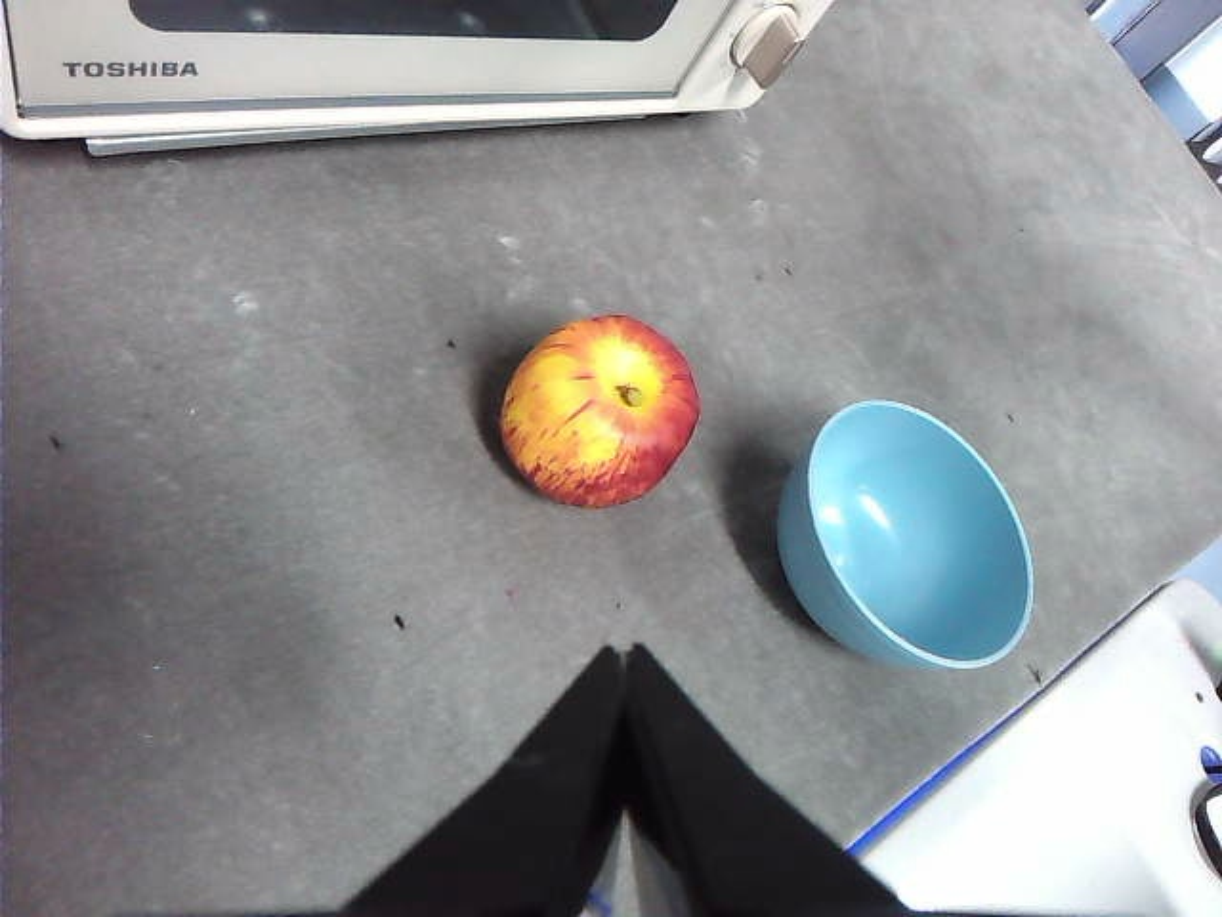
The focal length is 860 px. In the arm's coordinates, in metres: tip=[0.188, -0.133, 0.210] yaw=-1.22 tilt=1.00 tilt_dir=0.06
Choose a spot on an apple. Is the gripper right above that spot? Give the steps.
Apple: at (602, 409)
Going straight down, the gripper lands at: (378, 871)
Offset right in the image ~ 0.046 m
Offset up in the image ~ 0.146 m
Image right, in the arm's axes = (cos(yaw), sin(yaw)) = (cos(-1.22), sin(-1.22)) = (0.344, -0.939)
Image up, in the arm's axes = (-sin(yaw), cos(yaw)) = (0.939, 0.344)
Move = offset right * image right + offset up * image up = 0.046 * (0.344, -0.939) + 0.146 * (0.939, 0.344) = (0.153, 0.007) m
Target = tip + move = (0.188, -0.133) + (0.153, 0.007) = (0.341, -0.126) m
Distance to move = sqrt(0.153**2 + 0.007**2) = 0.153 m
Lined up (within 0.02 m)? 0.153 >= 0.02, so no
